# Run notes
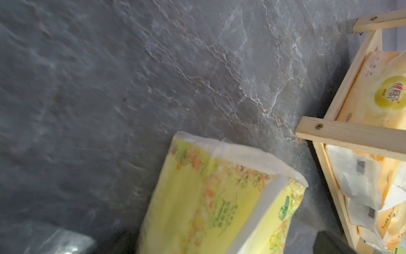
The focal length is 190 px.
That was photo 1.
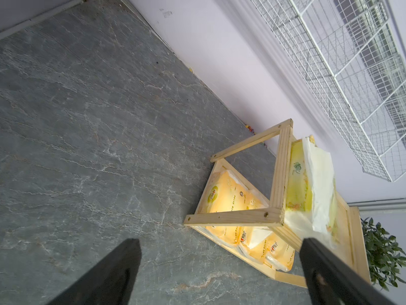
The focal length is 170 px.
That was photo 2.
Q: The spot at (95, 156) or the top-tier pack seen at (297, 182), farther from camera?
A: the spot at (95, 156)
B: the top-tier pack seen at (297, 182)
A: A
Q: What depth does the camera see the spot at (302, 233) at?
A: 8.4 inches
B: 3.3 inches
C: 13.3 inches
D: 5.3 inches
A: A
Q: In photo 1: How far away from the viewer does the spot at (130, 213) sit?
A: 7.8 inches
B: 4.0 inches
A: B
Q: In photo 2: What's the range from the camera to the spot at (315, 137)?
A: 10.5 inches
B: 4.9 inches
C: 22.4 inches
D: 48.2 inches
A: C
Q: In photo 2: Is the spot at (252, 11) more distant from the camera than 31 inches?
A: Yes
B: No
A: B
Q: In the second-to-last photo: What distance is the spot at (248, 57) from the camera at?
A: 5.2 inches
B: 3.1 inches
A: A
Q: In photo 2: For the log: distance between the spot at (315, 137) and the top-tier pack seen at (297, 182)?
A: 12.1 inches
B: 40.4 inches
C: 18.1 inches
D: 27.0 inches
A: C
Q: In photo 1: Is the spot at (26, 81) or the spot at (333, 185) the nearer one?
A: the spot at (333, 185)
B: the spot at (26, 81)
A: B
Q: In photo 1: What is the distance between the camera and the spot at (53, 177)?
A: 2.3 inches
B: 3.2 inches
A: B
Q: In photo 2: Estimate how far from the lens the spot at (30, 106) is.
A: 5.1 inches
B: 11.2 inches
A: B
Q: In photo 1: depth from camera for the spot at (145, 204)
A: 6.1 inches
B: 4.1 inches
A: B
